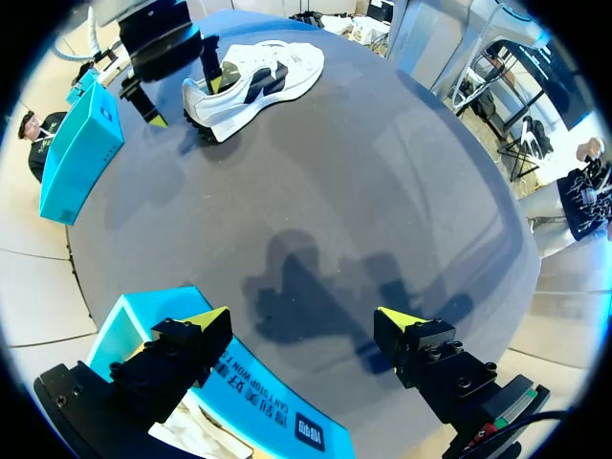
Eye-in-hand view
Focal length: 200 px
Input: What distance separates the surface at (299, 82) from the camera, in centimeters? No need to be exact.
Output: 29 cm
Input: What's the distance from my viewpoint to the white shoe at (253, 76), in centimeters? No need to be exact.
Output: 23 cm
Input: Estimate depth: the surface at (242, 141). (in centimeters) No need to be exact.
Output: 30 cm
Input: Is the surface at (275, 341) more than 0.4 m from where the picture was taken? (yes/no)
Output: no
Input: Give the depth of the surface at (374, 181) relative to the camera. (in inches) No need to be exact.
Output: 11 in
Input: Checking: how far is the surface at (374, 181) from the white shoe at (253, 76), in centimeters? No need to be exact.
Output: 25 cm
